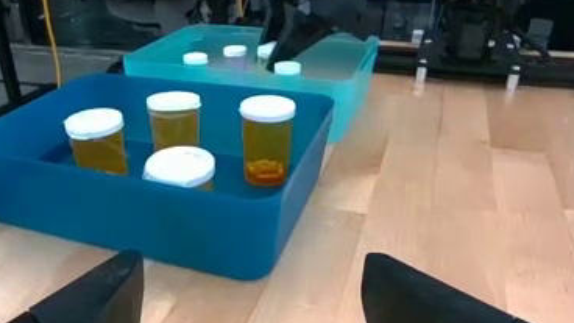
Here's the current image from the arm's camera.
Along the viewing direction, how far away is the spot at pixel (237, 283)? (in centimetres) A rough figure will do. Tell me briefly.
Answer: Maybe 32 centimeters.
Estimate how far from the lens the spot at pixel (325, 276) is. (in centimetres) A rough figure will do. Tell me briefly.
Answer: The camera is 33 centimeters from the spot at pixel (325, 276).
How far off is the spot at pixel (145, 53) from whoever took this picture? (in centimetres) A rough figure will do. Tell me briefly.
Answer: Roughly 58 centimeters from the viewpoint.
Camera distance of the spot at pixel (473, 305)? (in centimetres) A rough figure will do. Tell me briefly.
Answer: About 8 centimeters from the camera.
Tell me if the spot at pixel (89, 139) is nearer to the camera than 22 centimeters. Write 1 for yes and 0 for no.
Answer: 0
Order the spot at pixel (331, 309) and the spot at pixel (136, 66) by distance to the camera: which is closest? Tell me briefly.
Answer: The nearer one is the spot at pixel (331, 309).
